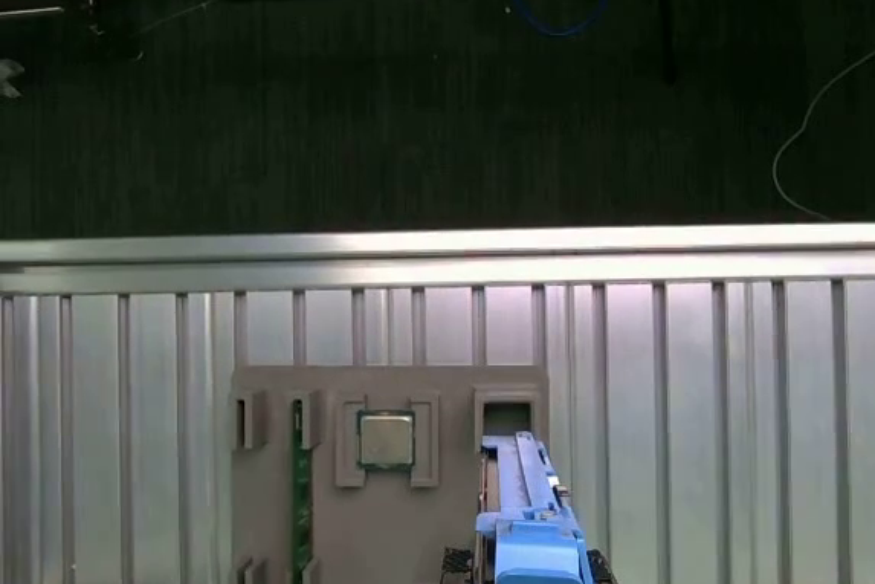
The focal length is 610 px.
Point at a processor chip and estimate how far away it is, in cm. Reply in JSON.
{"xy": [385, 439], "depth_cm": 37.8}
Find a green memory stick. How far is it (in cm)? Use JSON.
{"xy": [303, 485], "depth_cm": 37.7}
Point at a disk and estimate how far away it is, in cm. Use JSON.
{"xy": [519, 502], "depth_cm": 17.6}
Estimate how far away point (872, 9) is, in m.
1.225
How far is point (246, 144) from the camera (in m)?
1.217
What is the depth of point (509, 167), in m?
1.214
